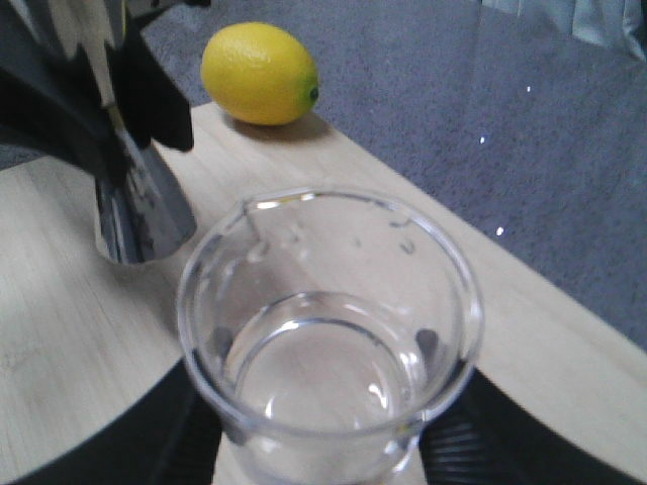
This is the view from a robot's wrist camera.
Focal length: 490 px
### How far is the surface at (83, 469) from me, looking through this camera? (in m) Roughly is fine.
Maybe 0.06 m.

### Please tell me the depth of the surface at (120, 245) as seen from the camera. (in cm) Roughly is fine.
It's 18 cm away.

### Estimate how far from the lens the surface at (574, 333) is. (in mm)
It's 230 mm away.

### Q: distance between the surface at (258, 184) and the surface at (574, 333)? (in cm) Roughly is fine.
Estimated: 19 cm.

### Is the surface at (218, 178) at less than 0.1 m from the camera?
nope

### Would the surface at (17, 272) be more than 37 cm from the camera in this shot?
nope

